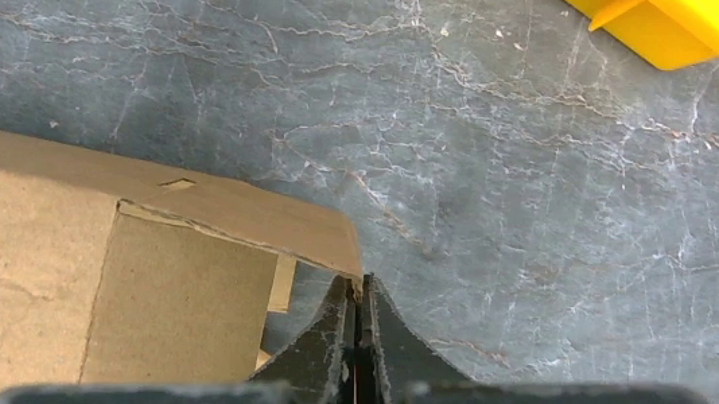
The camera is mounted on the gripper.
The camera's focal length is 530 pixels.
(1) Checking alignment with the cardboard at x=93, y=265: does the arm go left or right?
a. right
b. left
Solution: b. left
